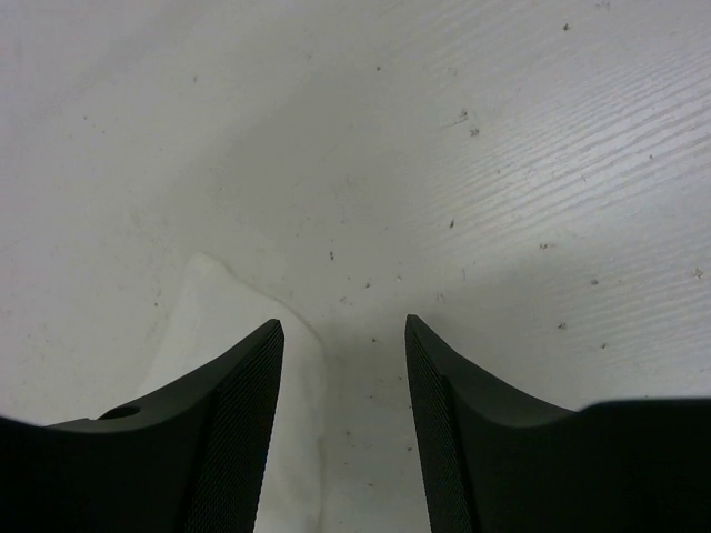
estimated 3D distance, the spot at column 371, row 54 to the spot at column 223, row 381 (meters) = 0.145
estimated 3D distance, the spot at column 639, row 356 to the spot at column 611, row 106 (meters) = 0.088
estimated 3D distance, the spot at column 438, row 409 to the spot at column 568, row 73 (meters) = 0.132
